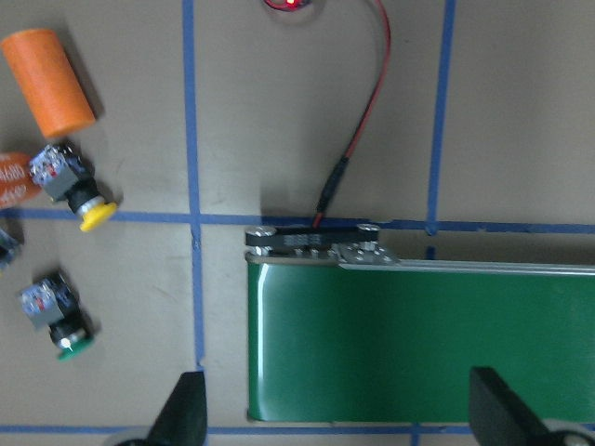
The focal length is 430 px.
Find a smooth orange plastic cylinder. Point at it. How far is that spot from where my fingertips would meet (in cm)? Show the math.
Where the fingertips would meet: pixel (333, 379), depth ≈ 16.0 cm
Smooth orange plastic cylinder: pixel (33, 51), depth ≈ 35.7 cm
Ahead = object depth - fingertip depth = 35.7 - 16.0 = 19.7 cm
Right of the fingertips ≈ -23.4 cm
Down from the fingertips ≈ -20.2 cm
Total distance = √(ahead² + right² + down²) = √(19.7² + (-23.4)² + (-20.2)²) = 36.7 cm
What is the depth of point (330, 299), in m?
0.38
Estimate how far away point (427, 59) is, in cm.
40.5
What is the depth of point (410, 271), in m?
0.38
